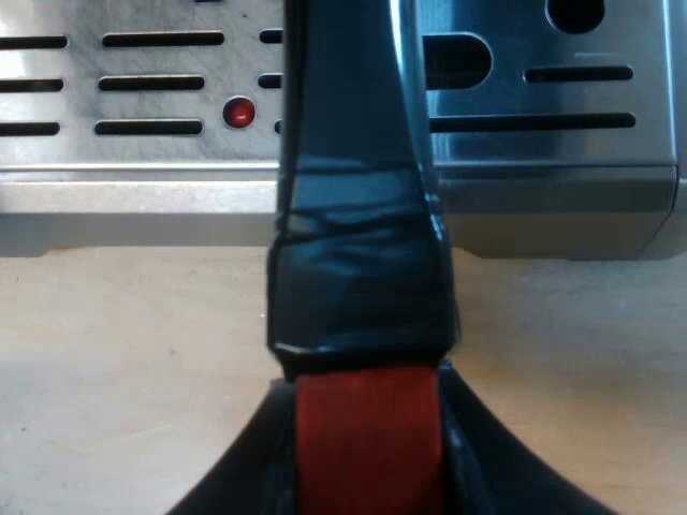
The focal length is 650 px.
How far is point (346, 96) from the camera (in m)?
0.10
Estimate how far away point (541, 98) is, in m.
0.21
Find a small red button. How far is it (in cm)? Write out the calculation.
Location: (237, 109)
Edges: (223, 112), (254, 112)
Apparent size = 254 - 223 = 31 px
True size ≈ 1.0 cm
Depth = focal length * true size / apparent size = 650 * 1.0 / 31 = 21.0 cm
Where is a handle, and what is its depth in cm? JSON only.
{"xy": [360, 161], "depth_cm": 9.6}
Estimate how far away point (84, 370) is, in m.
0.27
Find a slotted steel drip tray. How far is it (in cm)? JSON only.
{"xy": [537, 118], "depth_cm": 21.2}
